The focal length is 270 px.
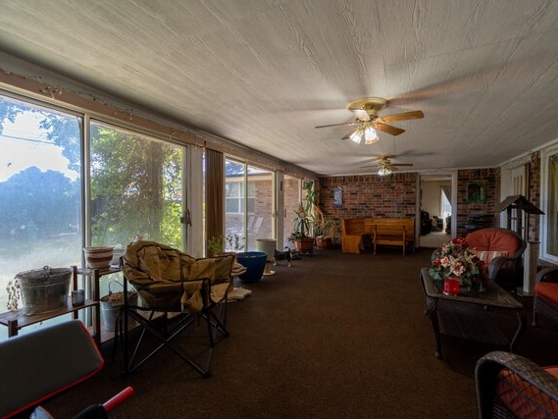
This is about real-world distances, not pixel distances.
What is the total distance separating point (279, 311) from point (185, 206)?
5.85ft

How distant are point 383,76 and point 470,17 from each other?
2.28ft

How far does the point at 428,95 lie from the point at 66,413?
3579 millimetres

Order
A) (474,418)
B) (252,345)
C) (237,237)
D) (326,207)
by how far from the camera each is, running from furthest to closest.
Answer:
(326,207)
(237,237)
(252,345)
(474,418)

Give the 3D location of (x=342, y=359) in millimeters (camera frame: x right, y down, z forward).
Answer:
(498, 1162, 2040)

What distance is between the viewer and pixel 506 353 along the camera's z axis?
39.1 inches

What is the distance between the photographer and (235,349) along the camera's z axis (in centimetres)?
222

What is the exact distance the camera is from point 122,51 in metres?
1.84

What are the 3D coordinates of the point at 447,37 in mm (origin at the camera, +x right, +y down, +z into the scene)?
(1033, -1048, 1583)

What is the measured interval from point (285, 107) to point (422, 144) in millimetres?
2819

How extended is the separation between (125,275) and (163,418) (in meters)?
0.95

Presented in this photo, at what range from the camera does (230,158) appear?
14.6 feet

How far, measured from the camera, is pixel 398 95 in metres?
2.43

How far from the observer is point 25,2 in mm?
1430

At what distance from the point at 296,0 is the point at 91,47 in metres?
1.40

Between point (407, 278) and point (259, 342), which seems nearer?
point (259, 342)

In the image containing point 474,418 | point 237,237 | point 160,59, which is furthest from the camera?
point 237,237

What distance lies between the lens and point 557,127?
3.31 m

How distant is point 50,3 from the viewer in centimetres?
142

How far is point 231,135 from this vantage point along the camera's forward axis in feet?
12.9

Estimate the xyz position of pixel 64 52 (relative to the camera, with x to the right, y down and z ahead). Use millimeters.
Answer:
(-1465, -1074, 1873)

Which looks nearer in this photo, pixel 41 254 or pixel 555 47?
pixel 555 47

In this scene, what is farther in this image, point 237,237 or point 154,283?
point 237,237
